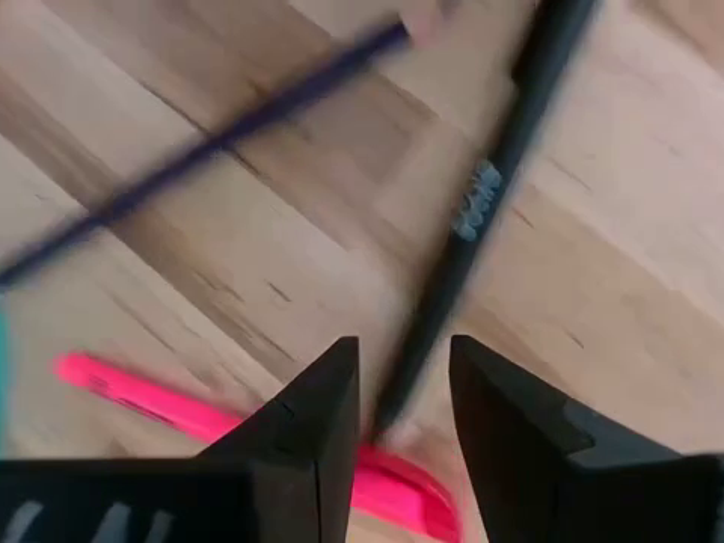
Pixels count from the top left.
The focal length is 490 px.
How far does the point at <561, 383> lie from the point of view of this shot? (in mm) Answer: 126 millimeters from the camera.
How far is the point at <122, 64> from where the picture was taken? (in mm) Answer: 148 millimeters or so.
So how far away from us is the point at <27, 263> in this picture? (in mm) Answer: Roughly 164 millimeters from the viewpoint.
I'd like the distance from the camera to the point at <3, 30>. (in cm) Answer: 15.8 centimeters or so.
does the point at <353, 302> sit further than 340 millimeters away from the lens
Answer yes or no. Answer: No
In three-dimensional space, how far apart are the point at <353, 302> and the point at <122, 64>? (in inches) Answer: Somewhere around 4.0 inches.
